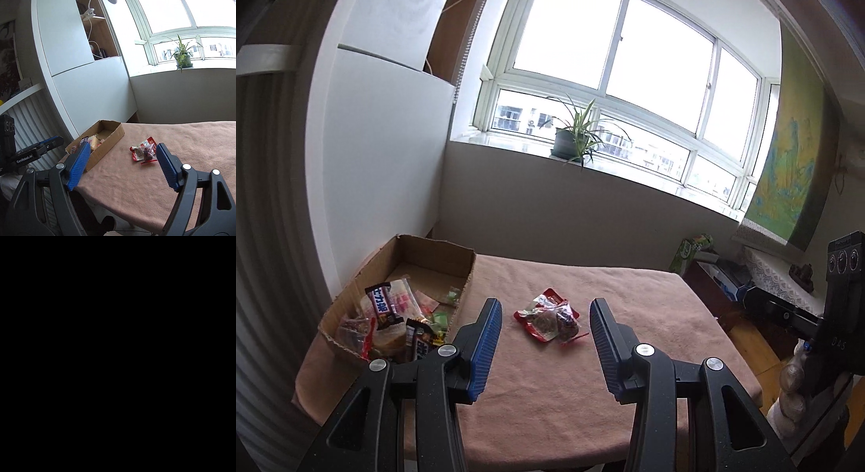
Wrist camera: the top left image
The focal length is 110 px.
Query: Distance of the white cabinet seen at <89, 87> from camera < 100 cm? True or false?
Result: true
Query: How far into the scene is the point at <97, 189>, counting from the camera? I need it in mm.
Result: 309
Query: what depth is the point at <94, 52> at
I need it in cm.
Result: 79.1
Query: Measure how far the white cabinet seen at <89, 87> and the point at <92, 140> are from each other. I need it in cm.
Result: 32.2
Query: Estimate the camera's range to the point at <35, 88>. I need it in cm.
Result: 41.3
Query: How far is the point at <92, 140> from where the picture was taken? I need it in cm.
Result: 48.2
